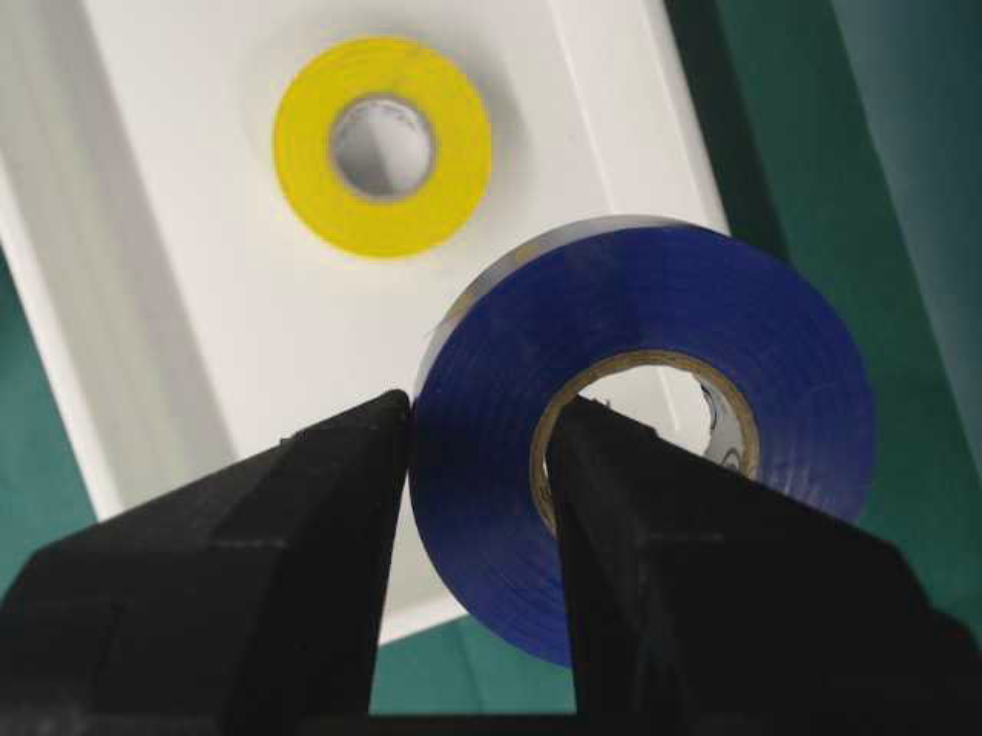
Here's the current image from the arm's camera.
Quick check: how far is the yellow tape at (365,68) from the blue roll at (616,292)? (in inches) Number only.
8.7
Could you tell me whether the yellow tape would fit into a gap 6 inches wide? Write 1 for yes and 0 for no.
1
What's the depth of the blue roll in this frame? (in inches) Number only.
5.6
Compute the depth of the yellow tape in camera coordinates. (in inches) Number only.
13.2
